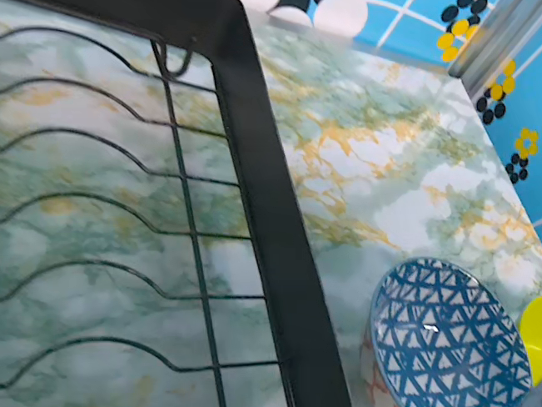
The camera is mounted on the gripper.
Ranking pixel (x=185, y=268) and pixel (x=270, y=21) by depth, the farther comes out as pixel (x=270, y=21).
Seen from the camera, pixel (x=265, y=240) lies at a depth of 32 cm.
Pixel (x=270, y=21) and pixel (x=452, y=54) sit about 24 cm from each other.
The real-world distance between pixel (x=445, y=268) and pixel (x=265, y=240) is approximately 12 cm.
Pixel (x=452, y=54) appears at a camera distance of 64 cm.
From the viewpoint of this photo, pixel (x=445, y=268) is 35 cm away.
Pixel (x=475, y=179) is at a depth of 52 cm.
